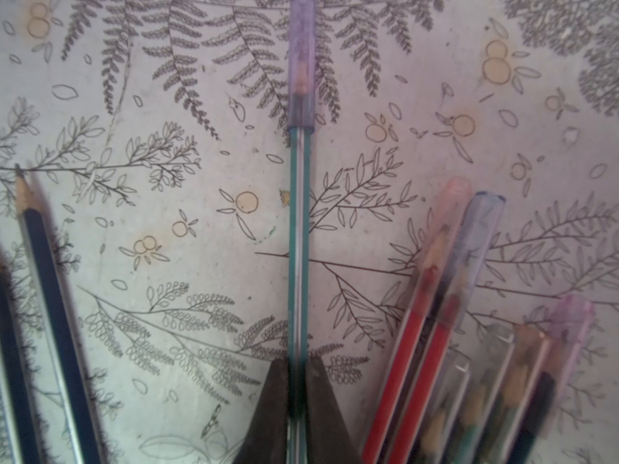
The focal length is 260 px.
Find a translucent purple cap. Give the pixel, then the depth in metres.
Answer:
[301, 64], 0.099 metres

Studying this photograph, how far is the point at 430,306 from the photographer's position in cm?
10.2

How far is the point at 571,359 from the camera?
0.10 metres

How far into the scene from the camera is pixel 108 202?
9.7cm

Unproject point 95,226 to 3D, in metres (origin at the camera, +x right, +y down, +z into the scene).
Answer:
(-0.083, -0.002, 0.097)

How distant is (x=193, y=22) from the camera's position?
100 mm

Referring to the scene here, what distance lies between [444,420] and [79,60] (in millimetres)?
191

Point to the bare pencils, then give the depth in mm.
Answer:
(48, 306), 91 mm

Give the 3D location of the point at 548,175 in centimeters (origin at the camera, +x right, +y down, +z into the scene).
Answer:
(9.2, -2.1, 10.6)

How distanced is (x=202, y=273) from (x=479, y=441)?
0.380 ft

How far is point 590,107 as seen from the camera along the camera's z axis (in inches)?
4.26

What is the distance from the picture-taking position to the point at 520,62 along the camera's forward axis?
0.351 ft

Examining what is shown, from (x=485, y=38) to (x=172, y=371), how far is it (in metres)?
0.17

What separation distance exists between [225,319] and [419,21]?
0.13 meters

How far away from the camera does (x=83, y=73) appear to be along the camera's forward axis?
98 mm

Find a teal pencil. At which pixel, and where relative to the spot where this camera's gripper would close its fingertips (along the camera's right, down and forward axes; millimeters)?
(298, 224), offset (0, -52, 1)

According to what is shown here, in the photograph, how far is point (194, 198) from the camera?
0.325ft
